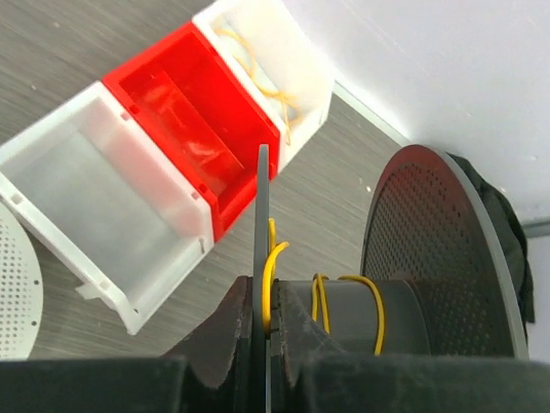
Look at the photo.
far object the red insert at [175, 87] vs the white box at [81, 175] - the red insert
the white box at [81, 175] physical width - 123 millimeters
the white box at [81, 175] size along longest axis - 181 millimeters
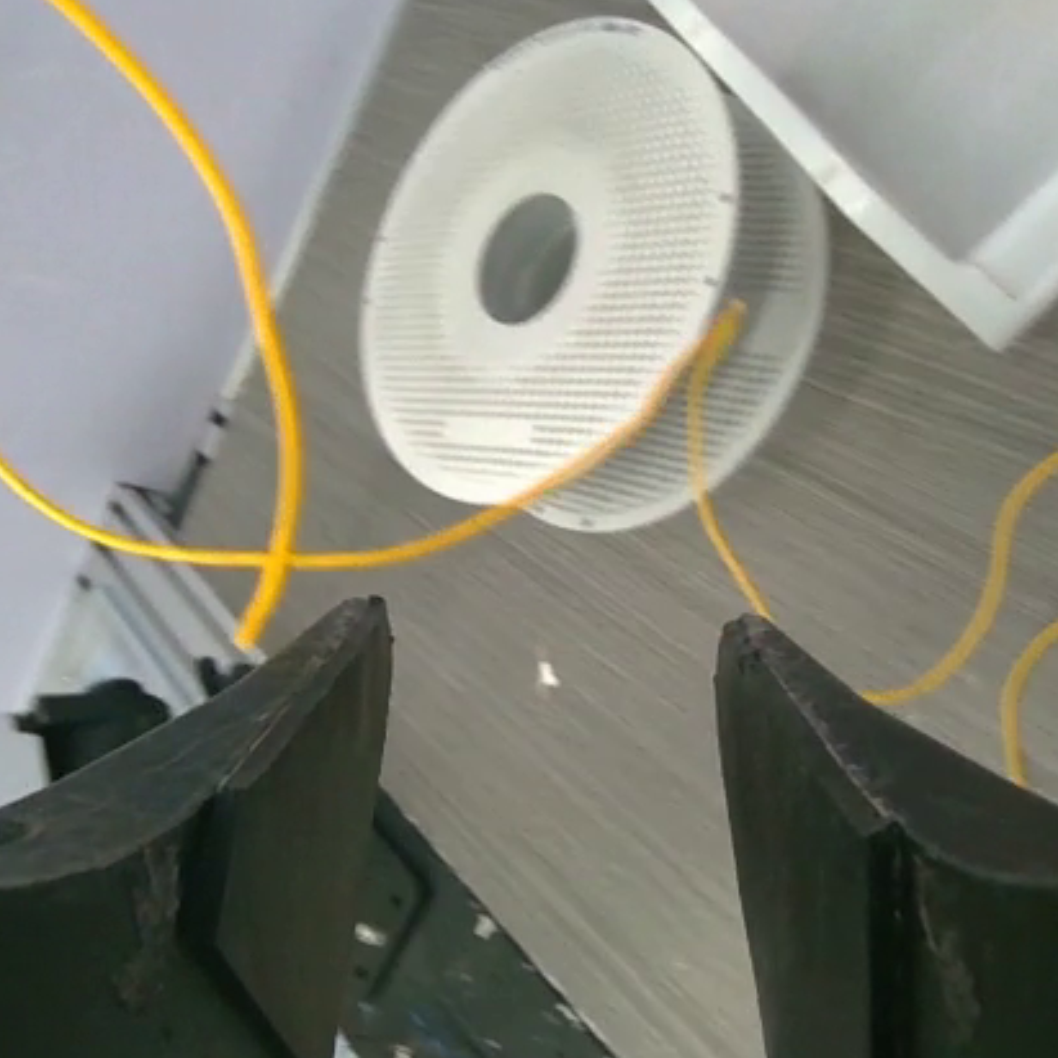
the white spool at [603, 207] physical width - 201 millimeters
